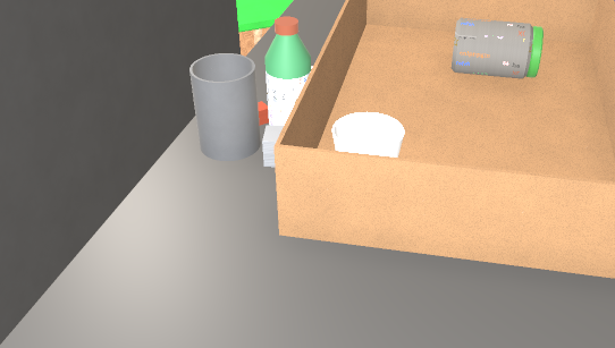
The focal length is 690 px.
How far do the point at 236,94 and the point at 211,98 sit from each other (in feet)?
0.100

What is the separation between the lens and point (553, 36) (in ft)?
3.892

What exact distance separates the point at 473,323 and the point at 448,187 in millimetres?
138

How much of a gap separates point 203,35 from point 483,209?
0.911 m

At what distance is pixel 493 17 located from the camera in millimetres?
1192

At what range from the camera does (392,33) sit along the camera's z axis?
122.1 cm

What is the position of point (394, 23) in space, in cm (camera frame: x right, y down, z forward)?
(15.6, -27.1, 124.1)

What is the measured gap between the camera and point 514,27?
1033 millimetres

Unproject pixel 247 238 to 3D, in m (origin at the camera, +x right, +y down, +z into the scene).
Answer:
(-0.067, 0.073, 0.784)

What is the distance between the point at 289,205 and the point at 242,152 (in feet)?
0.574

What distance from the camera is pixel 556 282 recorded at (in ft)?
2.338

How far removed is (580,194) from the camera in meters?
0.666

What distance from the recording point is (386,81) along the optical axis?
1.077 m

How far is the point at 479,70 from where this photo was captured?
1058 millimetres

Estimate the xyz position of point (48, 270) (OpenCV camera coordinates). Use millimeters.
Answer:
(-387, 145, 1062)

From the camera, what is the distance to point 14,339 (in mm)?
673

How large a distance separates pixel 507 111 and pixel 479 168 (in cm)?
35.0
